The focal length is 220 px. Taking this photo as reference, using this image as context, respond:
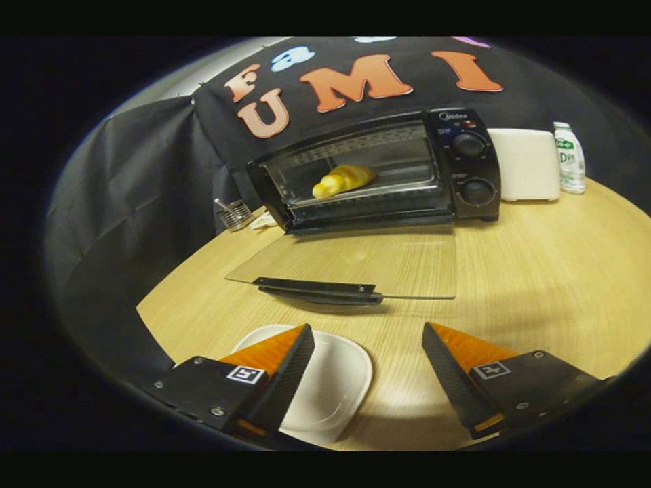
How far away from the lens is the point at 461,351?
0.274ft

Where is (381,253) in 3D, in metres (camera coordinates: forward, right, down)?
(0.264, 0.068, 0.013)

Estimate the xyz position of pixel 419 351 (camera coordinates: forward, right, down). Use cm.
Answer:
(13.7, 6.7, 9.3)

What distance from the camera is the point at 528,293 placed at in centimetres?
12.4

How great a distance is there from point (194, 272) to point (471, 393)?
0.620 m

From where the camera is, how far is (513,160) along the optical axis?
20.9cm

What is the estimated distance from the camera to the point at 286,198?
0.363 m

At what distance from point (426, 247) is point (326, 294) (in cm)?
13.1

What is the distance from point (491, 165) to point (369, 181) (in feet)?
0.644

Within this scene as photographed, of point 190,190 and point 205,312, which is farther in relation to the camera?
point 190,190

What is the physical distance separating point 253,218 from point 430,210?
579 millimetres

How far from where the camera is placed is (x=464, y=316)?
0.468 feet

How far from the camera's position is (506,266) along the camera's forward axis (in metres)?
0.160

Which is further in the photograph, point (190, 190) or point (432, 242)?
point (190, 190)

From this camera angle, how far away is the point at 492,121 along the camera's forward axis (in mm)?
470

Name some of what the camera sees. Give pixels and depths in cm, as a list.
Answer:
- white box-shaped appliance (526,165): 19.9 cm
- dark handle (319,288): 19.5 cm
- black toaster oven (462,166): 19.4 cm
- yellow bread roll (343,180): 30.7 cm
- white empty plate (333,386): 13.0 cm

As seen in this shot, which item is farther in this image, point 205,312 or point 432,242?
point 205,312

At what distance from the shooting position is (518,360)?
0.054m
